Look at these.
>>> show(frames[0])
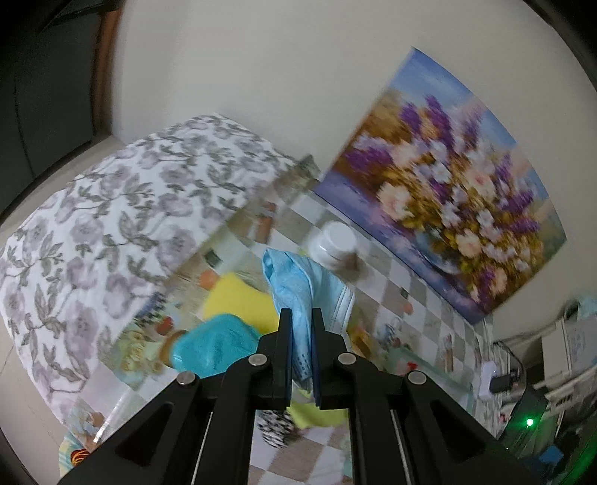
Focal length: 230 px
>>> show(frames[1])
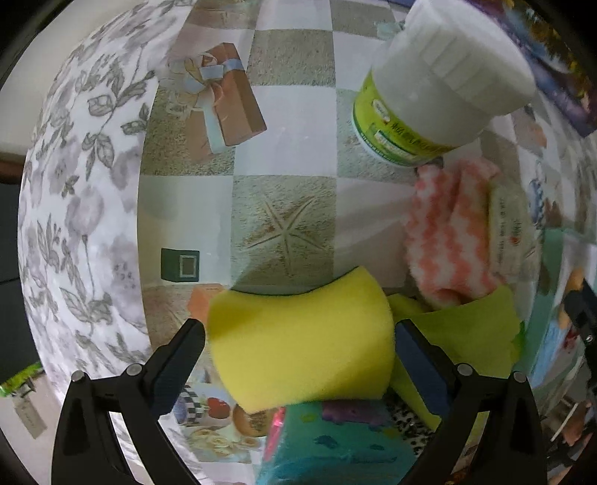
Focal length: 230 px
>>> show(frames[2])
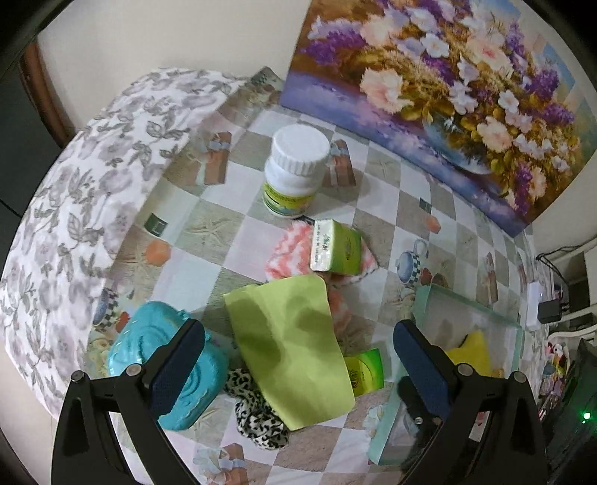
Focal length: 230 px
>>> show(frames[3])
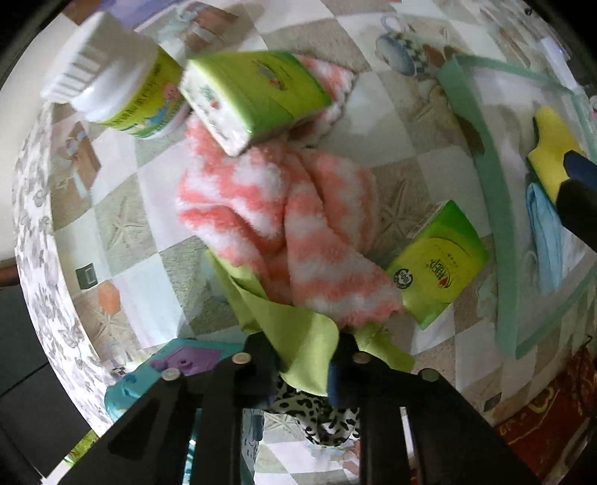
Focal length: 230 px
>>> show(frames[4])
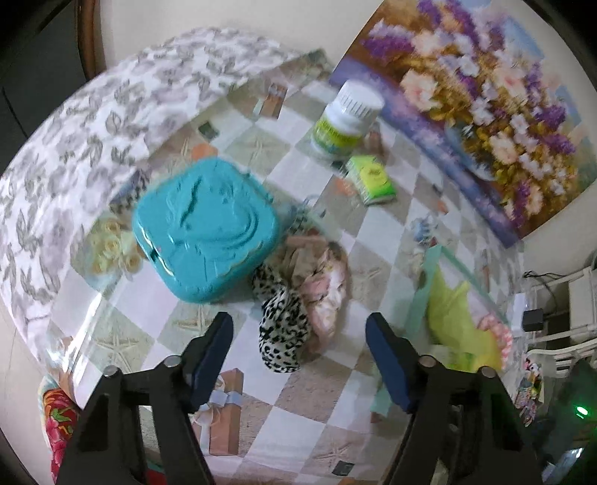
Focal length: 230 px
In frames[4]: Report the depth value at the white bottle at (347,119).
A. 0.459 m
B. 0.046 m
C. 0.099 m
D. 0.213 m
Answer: D. 0.213 m
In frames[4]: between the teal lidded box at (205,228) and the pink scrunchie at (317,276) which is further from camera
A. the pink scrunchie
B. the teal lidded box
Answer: A. the pink scrunchie
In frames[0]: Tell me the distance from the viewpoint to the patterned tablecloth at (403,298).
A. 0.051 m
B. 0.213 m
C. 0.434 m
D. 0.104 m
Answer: C. 0.434 m
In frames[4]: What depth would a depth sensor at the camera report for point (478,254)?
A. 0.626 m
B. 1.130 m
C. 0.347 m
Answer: C. 0.347 m
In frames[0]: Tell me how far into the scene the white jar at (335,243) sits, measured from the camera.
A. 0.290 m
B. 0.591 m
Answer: A. 0.290 m
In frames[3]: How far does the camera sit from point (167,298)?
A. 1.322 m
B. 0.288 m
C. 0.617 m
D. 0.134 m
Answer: D. 0.134 m
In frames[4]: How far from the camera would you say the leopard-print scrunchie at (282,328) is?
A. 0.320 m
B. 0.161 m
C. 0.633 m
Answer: B. 0.161 m
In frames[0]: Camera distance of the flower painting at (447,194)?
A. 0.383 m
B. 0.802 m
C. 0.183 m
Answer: A. 0.383 m
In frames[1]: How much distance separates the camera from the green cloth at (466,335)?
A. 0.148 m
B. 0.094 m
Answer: B. 0.094 m
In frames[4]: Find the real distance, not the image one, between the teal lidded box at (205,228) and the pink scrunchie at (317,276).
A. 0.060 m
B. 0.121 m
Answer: B. 0.121 m
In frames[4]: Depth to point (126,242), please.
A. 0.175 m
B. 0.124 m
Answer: A. 0.175 m
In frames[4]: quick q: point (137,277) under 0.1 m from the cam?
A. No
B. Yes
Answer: A. No
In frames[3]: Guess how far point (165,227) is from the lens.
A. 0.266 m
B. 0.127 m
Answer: B. 0.127 m
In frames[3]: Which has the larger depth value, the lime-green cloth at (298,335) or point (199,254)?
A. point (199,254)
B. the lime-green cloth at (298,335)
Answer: A. point (199,254)
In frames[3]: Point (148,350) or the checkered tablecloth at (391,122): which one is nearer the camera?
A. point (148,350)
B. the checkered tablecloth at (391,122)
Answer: B. the checkered tablecloth at (391,122)
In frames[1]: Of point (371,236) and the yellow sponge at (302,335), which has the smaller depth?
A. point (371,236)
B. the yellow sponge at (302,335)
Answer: B. the yellow sponge at (302,335)
